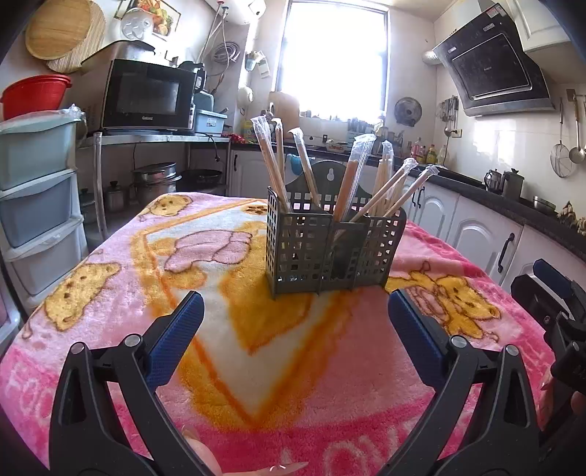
depth to the point at (x=459, y=143) (inches)	54.0
the point at (x=367, y=88)/the point at (x=108, y=253) farther from lens	point at (x=367, y=88)
nearer the camera, the point at (x=230, y=195) or the point at (x=149, y=284)	point at (x=149, y=284)
the point at (x=295, y=253) distance from lens (inches)	10.0
